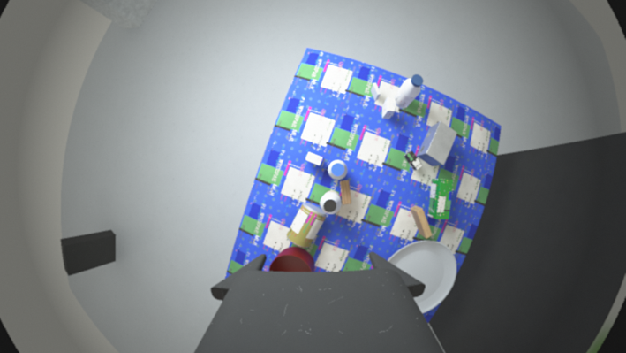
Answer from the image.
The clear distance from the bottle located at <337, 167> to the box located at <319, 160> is 0.9 inches.
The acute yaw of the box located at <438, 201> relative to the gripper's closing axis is 83 deg.
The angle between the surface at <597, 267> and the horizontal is 90 deg.
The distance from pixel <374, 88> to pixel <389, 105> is 3.0 inches.
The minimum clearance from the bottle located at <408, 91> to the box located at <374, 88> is 2.1 inches.
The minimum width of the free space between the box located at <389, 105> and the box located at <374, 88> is 1.0 inches.
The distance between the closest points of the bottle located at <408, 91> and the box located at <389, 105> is 0.9 inches.
